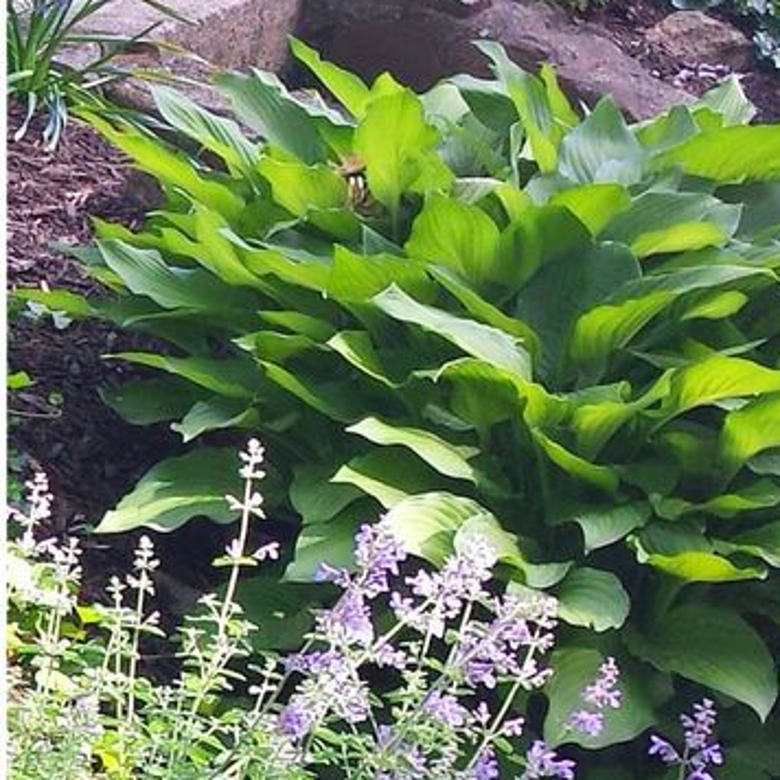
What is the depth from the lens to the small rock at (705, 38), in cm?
595.3
